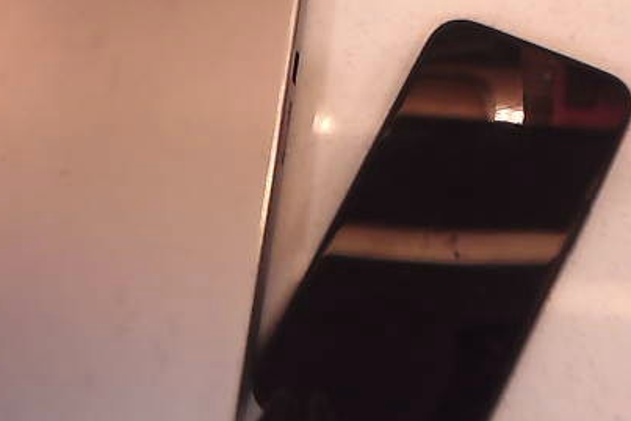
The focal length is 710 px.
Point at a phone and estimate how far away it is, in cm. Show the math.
Pixel: (453, 260)
Edges: (343, 203), (540, 302)
Span in the image = √((540 − 343)² + (302 − 203)²) = 220 px
Real span ≈ 7.8 cm
Depth = focal length × real span / span in the image = 710 × 7.8 / 220 = 25.2 cm
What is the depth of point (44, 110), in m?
0.285
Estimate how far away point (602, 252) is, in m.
0.252
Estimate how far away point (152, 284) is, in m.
0.257
